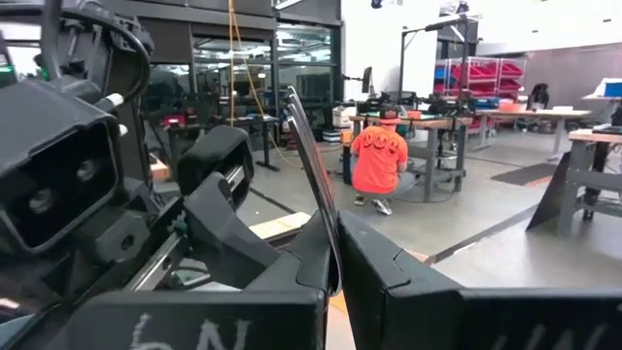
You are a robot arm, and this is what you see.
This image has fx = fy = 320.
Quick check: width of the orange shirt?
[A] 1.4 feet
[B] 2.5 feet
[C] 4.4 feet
A
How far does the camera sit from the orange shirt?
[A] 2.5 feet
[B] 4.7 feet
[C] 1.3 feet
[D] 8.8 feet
D
